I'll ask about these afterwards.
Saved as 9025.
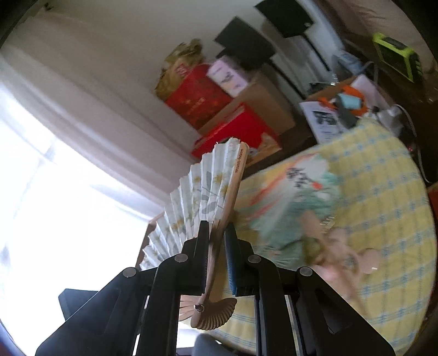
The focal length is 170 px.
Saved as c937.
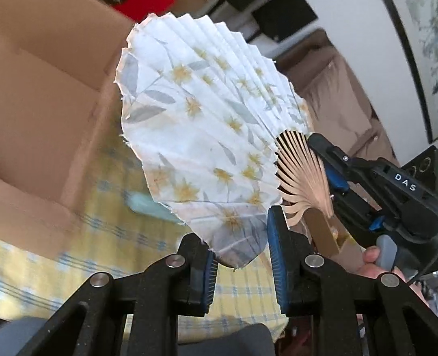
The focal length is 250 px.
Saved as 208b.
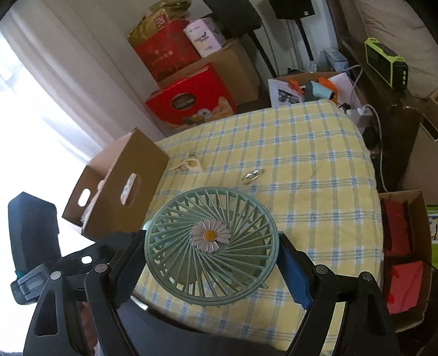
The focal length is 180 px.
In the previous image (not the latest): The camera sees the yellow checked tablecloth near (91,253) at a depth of 223 mm.
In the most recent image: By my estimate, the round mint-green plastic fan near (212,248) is 97 mm from the camera.
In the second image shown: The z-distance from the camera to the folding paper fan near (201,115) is 124 mm.
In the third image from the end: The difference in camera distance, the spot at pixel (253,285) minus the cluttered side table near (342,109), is -372 mm.
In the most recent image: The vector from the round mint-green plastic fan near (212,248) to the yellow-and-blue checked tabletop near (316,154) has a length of 220 mm.
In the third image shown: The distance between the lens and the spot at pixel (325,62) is 726 mm.
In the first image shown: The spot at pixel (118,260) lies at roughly 519 mm from the camera.
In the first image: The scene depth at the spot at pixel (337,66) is 603 mm.
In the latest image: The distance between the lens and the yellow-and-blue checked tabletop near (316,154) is 237 mm.
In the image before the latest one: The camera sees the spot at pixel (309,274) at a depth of 72 mm.
